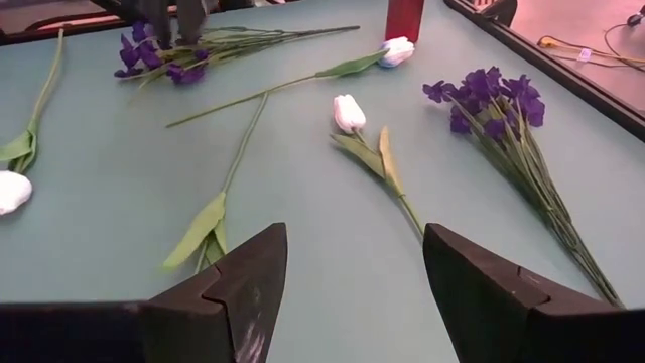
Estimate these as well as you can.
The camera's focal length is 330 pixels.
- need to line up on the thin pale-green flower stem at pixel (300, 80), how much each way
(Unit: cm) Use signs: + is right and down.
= -4.6, -3.2
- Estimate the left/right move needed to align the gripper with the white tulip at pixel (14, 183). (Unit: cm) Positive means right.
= -30.5
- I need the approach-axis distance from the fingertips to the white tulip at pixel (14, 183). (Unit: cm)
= 18.9
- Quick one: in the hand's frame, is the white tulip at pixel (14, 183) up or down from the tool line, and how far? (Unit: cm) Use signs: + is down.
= 5.1
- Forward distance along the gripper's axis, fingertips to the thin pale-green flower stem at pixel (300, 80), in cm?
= 36.6
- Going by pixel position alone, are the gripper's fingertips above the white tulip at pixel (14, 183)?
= no
